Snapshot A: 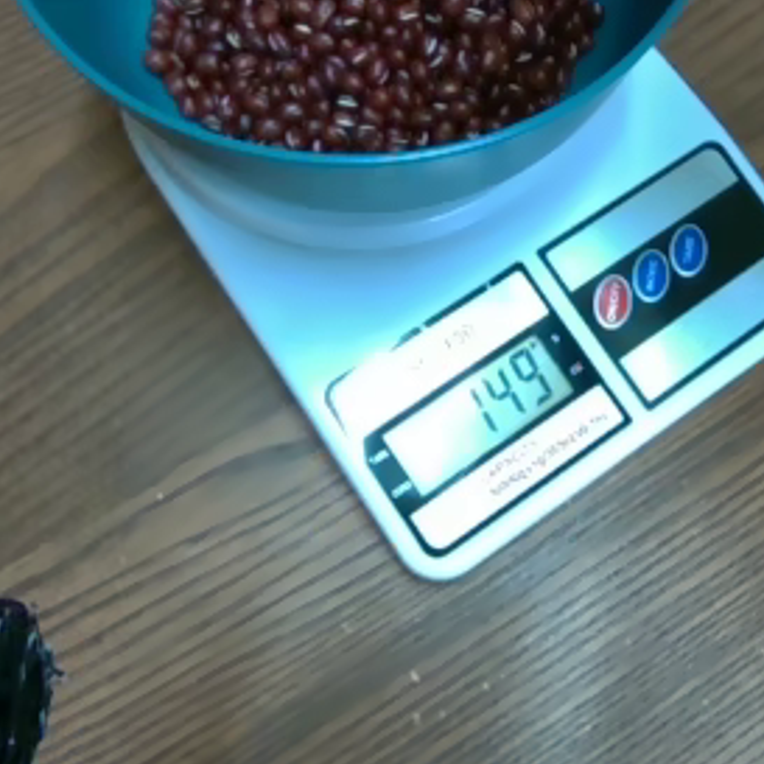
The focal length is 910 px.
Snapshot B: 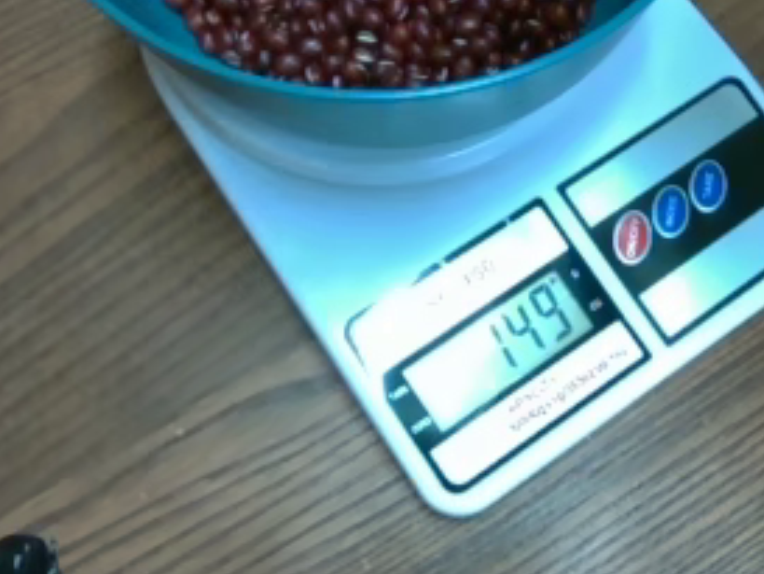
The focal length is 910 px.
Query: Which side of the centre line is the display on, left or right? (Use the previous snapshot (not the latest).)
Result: Right
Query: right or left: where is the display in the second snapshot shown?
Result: Right
